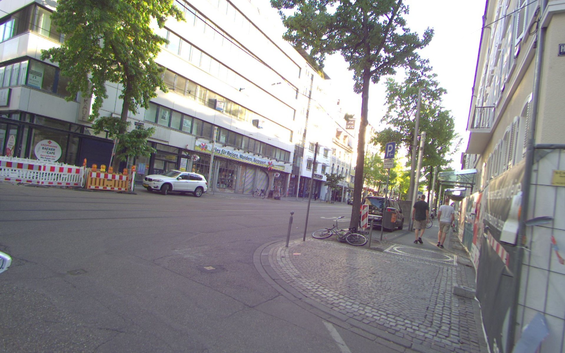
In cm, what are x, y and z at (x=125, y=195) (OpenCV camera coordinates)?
(-865, 57, 1587)

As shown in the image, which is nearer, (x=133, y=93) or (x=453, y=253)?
(x=453, y=253)

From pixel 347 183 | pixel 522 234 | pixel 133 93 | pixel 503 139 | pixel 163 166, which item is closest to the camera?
pixel 522 234

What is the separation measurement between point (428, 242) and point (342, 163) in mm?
52045

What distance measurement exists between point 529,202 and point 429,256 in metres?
7.42

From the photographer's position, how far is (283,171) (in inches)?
1664

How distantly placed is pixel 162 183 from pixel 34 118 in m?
8.21

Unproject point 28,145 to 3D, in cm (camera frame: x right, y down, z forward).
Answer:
(-1521, -225, 1731)

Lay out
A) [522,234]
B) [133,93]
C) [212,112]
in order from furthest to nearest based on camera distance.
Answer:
1. [212,112]
2. [133,93]
3. [522,234]

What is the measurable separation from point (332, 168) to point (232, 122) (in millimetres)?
30887

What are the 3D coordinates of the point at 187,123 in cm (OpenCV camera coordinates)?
(-894, -551, 2705)

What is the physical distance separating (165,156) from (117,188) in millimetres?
11721

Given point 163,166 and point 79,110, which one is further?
point 163,166

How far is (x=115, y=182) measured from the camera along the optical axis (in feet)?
54.5

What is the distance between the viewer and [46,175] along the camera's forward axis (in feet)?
53.1

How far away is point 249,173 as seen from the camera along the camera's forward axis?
36606 mm

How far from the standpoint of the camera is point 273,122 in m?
39.0

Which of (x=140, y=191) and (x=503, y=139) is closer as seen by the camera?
(x=503, y=139)

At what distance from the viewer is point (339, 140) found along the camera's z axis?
207 feet

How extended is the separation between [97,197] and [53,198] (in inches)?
91.9

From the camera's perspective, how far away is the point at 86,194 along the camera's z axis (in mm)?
13371

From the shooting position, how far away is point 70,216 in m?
7.75

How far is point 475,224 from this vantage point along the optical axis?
307 inches
